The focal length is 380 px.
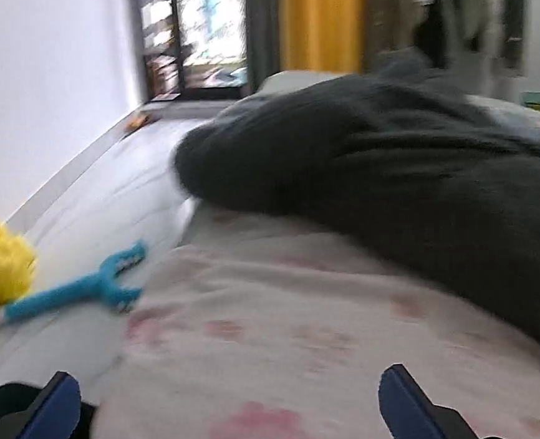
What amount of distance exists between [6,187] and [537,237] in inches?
57.24

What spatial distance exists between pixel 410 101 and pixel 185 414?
1.387 ft

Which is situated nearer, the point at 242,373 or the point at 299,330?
the point at 242,373

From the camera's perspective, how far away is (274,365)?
279 mm

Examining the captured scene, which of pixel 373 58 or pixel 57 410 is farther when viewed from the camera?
pixel 373 58

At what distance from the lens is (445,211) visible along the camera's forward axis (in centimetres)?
35.1

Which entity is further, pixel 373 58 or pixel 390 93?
pixel 373 58

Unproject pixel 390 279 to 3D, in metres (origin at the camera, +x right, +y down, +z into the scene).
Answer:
(0.124, 0.059, 0.376)

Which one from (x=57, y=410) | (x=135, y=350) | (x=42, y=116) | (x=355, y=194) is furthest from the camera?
(x=42, y=116)

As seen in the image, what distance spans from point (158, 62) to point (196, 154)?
221.2 cm

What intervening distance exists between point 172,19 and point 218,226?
2.111 m

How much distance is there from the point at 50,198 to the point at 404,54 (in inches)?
54.29

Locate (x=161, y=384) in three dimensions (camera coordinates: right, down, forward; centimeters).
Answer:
(-8.1, 12.4, 26.3)

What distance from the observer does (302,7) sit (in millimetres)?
1703

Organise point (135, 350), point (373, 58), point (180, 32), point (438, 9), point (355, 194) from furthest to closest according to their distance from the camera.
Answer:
point (180, 32)
point (373, 58)
point (438, 9)
point (355, 194)
point (135, 350)

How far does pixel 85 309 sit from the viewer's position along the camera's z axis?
91.1cm

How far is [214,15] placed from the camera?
288.1 cm

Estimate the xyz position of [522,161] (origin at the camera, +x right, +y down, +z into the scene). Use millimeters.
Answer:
(272, -69, 345)

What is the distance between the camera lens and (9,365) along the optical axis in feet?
2.404

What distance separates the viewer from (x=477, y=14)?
155.9 centimetres

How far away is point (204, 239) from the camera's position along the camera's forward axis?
1.446 feet

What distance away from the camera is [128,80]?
6.825 ft

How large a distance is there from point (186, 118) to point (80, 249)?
4.402 ft
